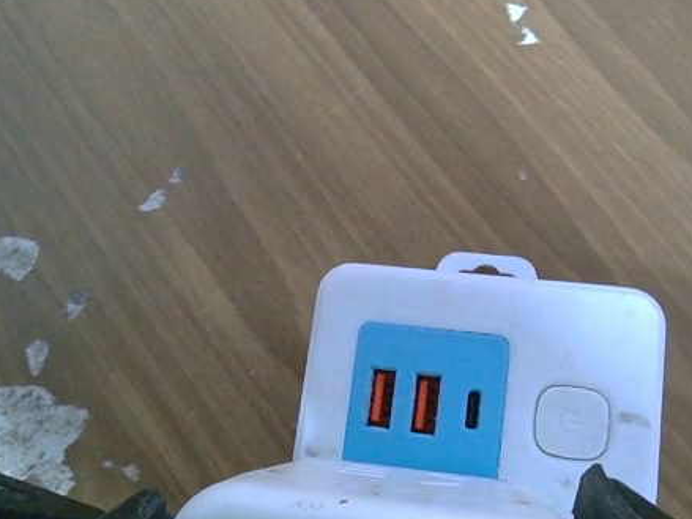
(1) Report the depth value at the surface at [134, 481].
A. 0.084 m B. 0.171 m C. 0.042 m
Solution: B
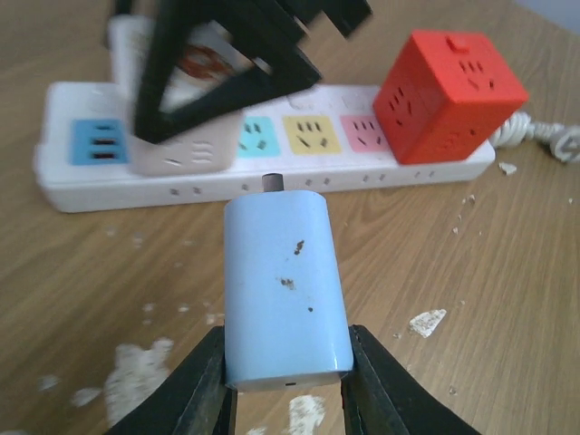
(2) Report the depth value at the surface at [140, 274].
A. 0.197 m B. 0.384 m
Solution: A
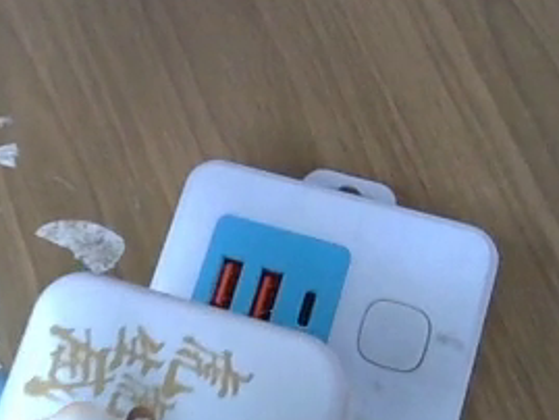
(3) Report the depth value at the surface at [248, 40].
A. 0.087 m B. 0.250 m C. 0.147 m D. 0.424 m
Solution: B
